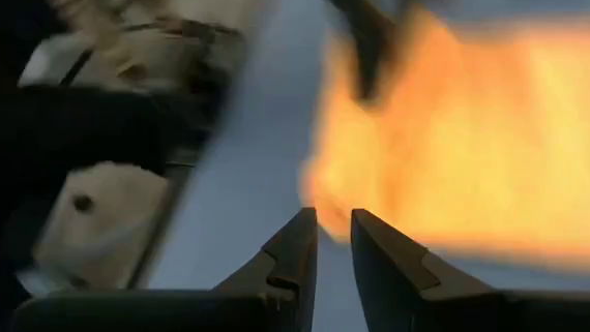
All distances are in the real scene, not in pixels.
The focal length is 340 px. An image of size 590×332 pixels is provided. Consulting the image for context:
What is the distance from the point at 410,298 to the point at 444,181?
0.419 feet

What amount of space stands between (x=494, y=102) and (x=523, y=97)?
0.055 ft

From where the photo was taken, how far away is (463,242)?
15.7 centimetres

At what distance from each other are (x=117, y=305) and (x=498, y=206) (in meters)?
0.174

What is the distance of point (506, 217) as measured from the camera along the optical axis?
15.9cm

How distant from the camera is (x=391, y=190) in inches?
7.00

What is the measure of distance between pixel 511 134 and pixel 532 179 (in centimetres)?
2.9

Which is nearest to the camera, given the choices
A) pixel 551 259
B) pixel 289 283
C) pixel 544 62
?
pixel 289 283

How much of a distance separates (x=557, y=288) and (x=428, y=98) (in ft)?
0.383

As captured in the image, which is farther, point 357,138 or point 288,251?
point 357,138

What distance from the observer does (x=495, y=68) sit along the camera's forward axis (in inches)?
8.23

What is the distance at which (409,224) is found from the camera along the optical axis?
0.167m

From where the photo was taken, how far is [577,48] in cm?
20.8

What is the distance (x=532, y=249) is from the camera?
0.492 ft

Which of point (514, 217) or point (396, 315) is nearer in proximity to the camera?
point (396, 315)

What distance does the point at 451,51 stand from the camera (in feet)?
0.720

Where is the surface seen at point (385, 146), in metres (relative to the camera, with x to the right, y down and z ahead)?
(0.052, -0.011, 0.192)

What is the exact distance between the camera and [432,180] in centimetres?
17.7

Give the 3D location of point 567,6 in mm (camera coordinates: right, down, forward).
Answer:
(192, -112, 232)

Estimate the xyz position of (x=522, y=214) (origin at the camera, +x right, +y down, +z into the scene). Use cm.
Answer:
(10.9, 2.3, 15.8)

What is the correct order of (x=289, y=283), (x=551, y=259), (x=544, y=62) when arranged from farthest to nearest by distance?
(x=544, y=62)
(x=551, y=259)
(x=289, y=283)

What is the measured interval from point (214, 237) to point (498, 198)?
0.489 ft
